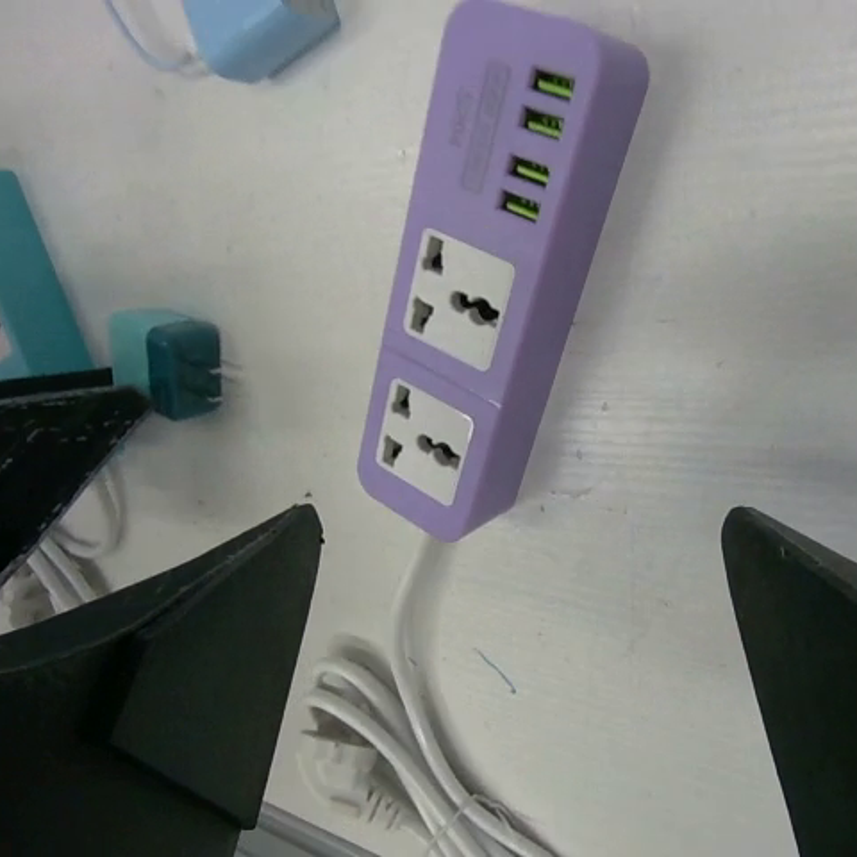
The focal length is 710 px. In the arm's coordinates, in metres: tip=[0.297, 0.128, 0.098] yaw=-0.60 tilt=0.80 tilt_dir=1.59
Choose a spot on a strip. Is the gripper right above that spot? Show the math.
Strip: pixel (497, 268)
Going straight down, the gripper lands at: (659, 439)
Offset right in the image ≈ -0.038 m
Offset up in the image ≈ 0.052 m
Image right, in the arm's axes = (cos(yaw), sin(yaw)) = (cos(-0.60), sin(-0.60)) = (0.825, -0.565)
Image up, in the arm's axes = (-sin(yaw), cos(yaw)) = (0.565, 0.825)
Move = offset right * image right + offset up * image up = -0.038 * (0.825, -0.565) + 0.052 * (0.565, 0.825) = (-0.002, 0.064) m
Target = tip + move = (0.297, 0.128) + (-0.002, 0.064) = (0.295, 0.192) m
Length of the move = sqrt((-0.002)^2 + 0.064^2) = 0.064 m
Lined up (within 0.02 m)? 0.064 >= 0.02, so no
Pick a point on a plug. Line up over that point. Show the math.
Plug: pixel (170, 363)
Going straight down, the gripper lands at: (659, 439)
Offset right in the image ≈ -0.209 m
Offset up in the image ≈ 0.012 m
Image right, in the arm's axes = (cos(yaw), sin(yaw)) = (cos(-0.60), sin(-0.60)) = (0.825, -0.565)
Image up, in the arm's axes = (-sin(yaw), cos(yaw)) = (0.565, 0.825)
Move = offset right * image right + offset up * image up = -0.209 * (0.825, -0.565) + 0.012 * (0.565, 0.825) = (-0.166, 0.128) m
Target = tip + move = (0.297, 0.128) + (-0.166, 0.128) = (0.131, 0.256) m
Length of the move = sqrt((-0.166)^2 + 0.128^2) = 0.210 m
Lined up already (within 0.02 m)? 0.210 >= 0.02, so no
